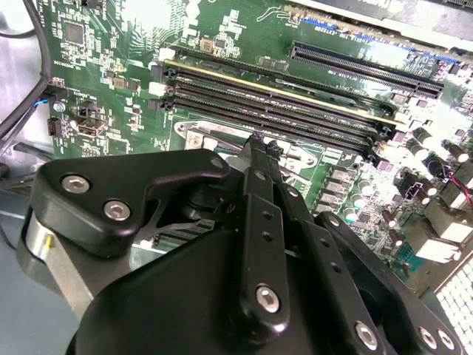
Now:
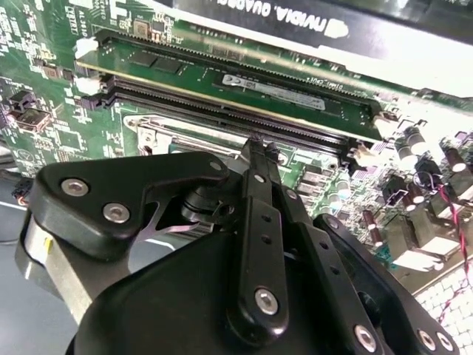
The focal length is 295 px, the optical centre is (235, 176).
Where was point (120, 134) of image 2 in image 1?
[167, 141]
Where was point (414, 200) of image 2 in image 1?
[429, 193]
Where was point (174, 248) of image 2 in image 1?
hidden
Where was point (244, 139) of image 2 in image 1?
[281, 141]
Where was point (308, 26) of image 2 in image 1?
[377, 5]
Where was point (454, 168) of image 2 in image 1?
[460, 159]
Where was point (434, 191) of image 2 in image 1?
[446, 179]
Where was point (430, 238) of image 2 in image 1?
[447, 225]
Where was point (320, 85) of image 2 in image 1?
[347, 91]
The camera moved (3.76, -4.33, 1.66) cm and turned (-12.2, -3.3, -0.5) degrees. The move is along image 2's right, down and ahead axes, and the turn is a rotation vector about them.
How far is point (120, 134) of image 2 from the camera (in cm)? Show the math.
Same point in image 1: (167, 141)
Lens distortion: small
Corrected for the turn = (167, 141) rotated by (12.2, 3.3, 0.5) degrees = (182, 75)
Disparity in x = 182 - 120 = 62 px
Pixels from centre = 182 - 235 = -53 px
Depth = (focal length * move right - pixels from centre * move ahead) / disparity = (295 * 3.76 - (-53) * 1.66) / 62 = (1109.2 - (-87.98)) / 62 = 1197.18 / 62 = 19.3 cm
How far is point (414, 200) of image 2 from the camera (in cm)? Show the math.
Same point in image 1: (429, 193)
Lens distortion: small
Corrected for the turn = (429, 193) rotated by (12.2, 3.3, 0.5) degrees = (457, 131)
Disparity in y = 131 - 200 = -69 px
Pixels from centre = 131 - 176 = -45 px
Depth = (focal length * move down - pixels from centre * move ahead) / disparity = (295 * (-4.33) - (-45) * 1.66) / (-69) = (-1277.35 - (-74.7)) / (-69) = -1202.65 / (-69) = 17.4 cm
